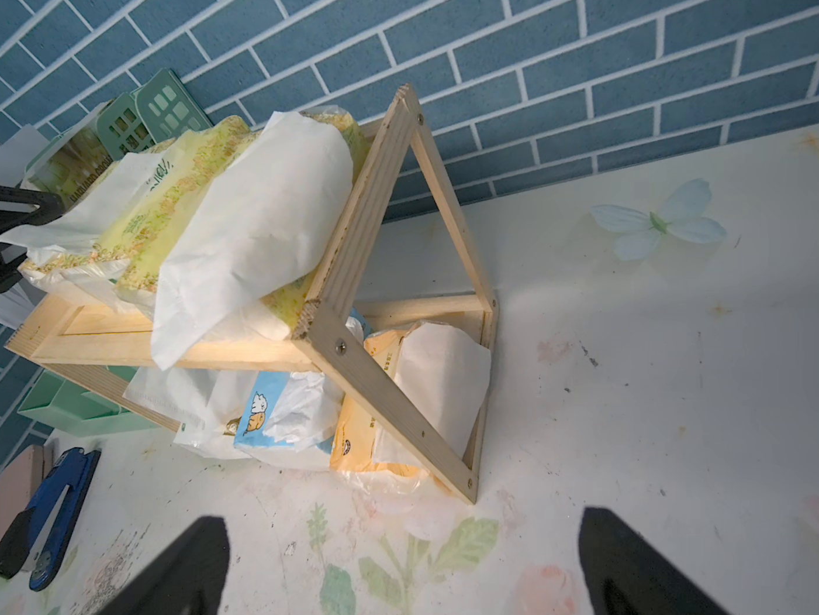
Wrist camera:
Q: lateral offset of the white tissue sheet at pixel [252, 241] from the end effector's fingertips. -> About 0.057m to the left.
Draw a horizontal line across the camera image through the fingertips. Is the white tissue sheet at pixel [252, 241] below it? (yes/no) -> No.
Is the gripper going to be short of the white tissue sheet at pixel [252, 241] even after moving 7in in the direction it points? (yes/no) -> no
